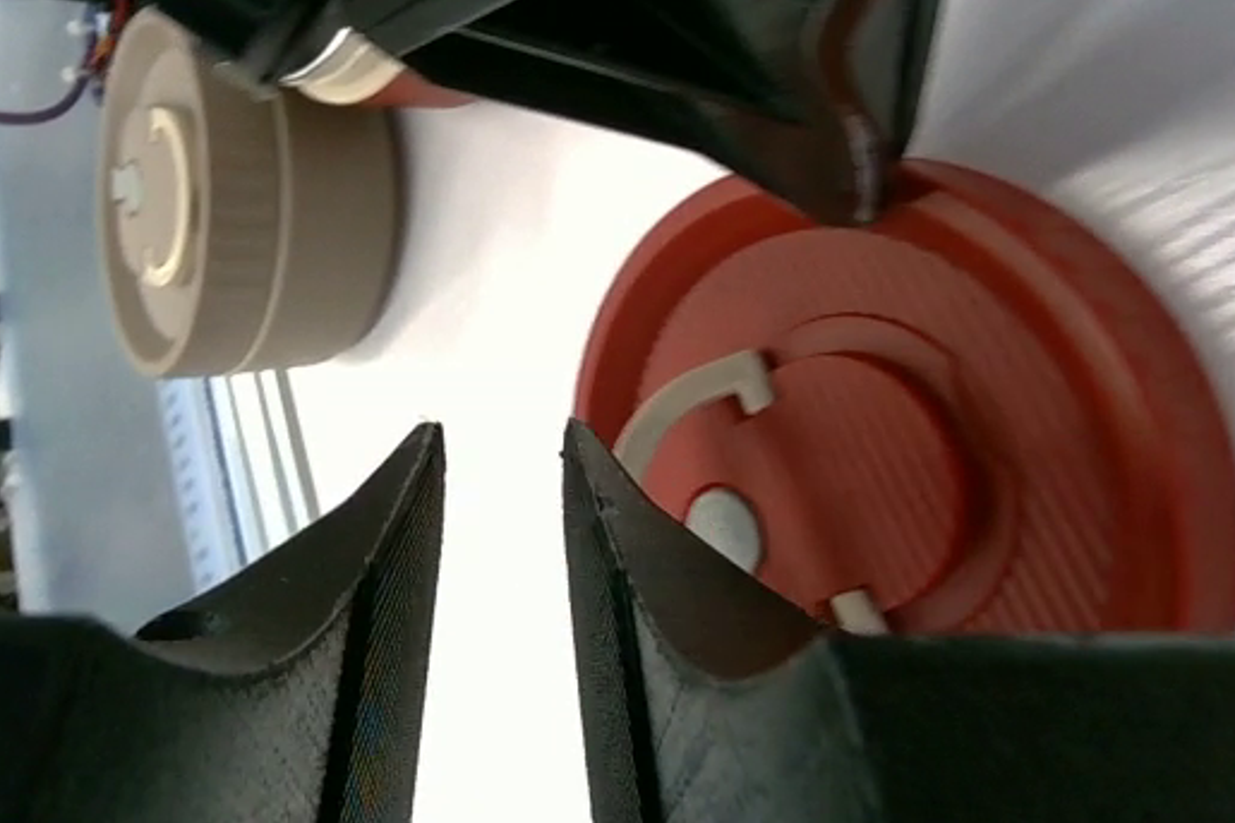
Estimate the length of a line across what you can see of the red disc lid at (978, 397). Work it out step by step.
True span ≈ 10.8 cm
Edge pixels: (579, 397), (1212, 397)
Span in the image = 1212 - 579 = 633 px
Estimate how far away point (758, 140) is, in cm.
13.5
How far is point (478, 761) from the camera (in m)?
0.270
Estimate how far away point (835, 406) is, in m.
0.154
